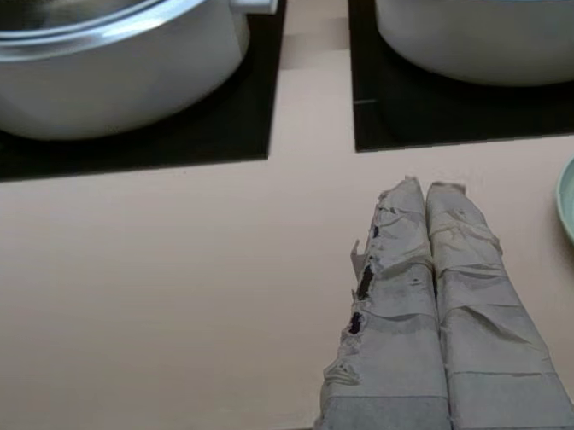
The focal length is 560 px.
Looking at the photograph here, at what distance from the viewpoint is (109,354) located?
0.428 meters

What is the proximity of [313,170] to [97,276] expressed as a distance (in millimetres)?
206

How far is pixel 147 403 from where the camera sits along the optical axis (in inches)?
15.50

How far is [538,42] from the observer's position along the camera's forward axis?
0.503m

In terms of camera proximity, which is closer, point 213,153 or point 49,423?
point 49,423

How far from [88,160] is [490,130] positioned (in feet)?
1.315

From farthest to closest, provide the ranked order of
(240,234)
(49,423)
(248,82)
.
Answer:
(248,82) → (240,234) → (49,423)

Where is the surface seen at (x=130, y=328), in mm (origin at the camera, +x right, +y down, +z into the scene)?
(-116, 87, 442)

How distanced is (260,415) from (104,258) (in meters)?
0.210

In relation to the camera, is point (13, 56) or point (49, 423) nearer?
point (49, 423)

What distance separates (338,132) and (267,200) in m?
0.110

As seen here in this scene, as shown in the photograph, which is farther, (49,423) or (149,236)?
(149,236)

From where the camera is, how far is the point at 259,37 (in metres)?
0.718

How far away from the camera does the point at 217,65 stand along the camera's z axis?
2.016 ft

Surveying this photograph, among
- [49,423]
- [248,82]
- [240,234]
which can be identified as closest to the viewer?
[49,423]

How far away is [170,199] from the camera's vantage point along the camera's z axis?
1.754ft

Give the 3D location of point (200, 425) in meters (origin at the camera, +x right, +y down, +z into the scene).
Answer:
(-0.055, 0.139, 0.375)

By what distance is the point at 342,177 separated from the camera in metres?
0.516

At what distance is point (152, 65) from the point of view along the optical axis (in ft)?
1.831

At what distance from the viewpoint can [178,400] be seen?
39.1cm

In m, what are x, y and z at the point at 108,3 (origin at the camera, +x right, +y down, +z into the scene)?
(-0.209, -0.254, 0.722)

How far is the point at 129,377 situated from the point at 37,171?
279 millimetres

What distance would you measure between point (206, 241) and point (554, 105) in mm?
366
